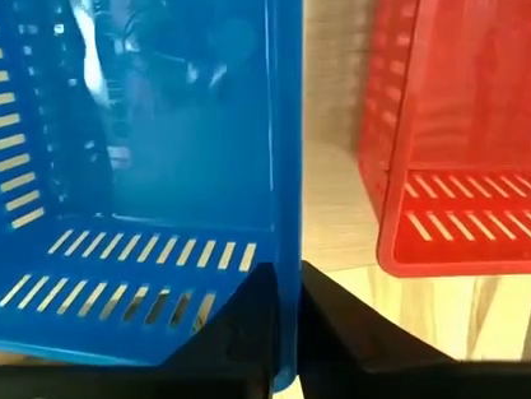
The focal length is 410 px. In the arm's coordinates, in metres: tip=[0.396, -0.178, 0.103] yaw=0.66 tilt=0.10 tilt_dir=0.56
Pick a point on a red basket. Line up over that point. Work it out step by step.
Red basket: at (501, 161)
Going straight down, the gripper lands at: (248, 190)
Gap right in the image: about 0.122 m
Gap up in the image: about 0.008 m
Image right, in the arm's axes = (cos(yaw), sin(yaw)) = (cos(0.66), sin(0.66)) = (0.790, 0.613)
Image up, in the arm's axes = (-sin(yaw), cos(yaw)) = (-0.613, 0.790)
Move = gap right * image right + gap up * image up = 0.122 * (0.790, 0.613) + 0.008 * (-0.613, 0.790) = (0.091, 0.081) m
Target = tip + move = (0.396, -0.178) + (0.091, 0.081) = (0.487, -0.097) m
Distance to move = sqrt(0.091^2 + 0.081^2) = 0.122 m
Lined up before the move (within 0.02 m)? 0.122 >= 0.02, so no
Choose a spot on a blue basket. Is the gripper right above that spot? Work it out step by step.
Blue basket: at (65, 110)
Going straight down, the gripper lands at: (248, 190)
Gap right in the image: about -0.075 m
Gap up in the image: about 0.033 m
Image right, in the arm's axes = (cos(yaw), sin(yaw)) = (cos(0.66), sin(0.66)) = (0.790, 0.613)
Image up, in the arm's axes = (-sin(yaw), cos(yaw)) = (-0.613, 0.790)
Move = gap right * image right + gap up * image up = -0.075 * (0.790, 0.613) + 0.033 * (-0.613, 0.790) = (-0.079, -0.020) m
Target = tip + move = (0.396, -0.178) + (-0.079, -0.020) = (0.317, -0.198) m
Distance to move = sqrt((-0.079)^2 + (-0.020)^2) = 0.081 m
Lined up (within 0.02 m)? 0.081 >= 0.02, so no
